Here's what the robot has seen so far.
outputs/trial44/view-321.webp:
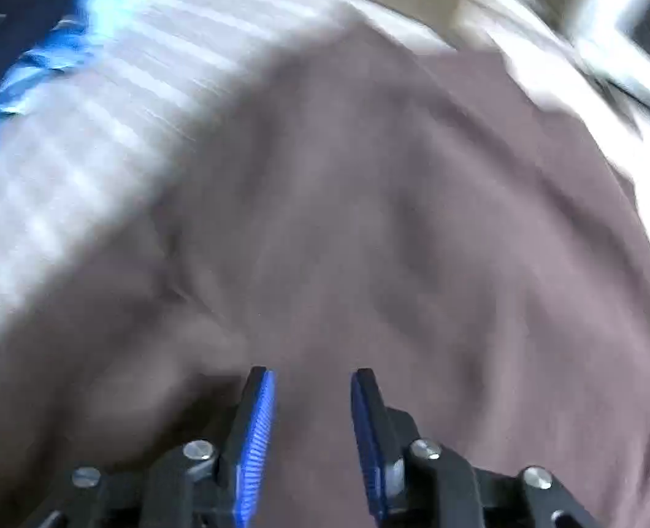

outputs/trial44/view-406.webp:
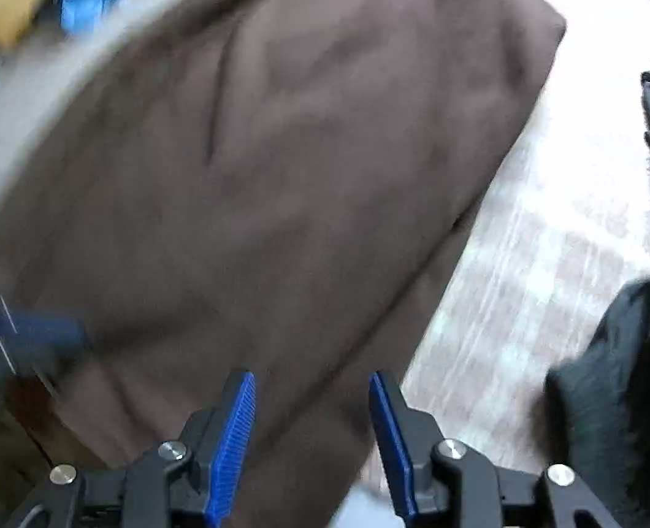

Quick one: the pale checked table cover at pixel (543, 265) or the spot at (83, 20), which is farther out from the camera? the spot at (83, 20)
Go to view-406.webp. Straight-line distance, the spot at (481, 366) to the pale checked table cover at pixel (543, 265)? ~6.6 cm
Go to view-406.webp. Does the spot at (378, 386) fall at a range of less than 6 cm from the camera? no
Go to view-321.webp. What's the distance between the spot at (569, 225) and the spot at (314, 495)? ~18.0 cm
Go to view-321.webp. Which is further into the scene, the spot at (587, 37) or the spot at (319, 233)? the spot at (587, 37)
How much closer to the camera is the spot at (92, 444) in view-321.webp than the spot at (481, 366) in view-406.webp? 4.0 cm
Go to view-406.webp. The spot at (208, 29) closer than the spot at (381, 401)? no
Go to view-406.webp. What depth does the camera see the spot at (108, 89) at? ~26.6 cm
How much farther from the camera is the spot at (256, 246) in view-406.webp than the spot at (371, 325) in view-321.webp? 3.6 cm
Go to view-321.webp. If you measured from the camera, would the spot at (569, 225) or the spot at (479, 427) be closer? the spot at (479, 427)
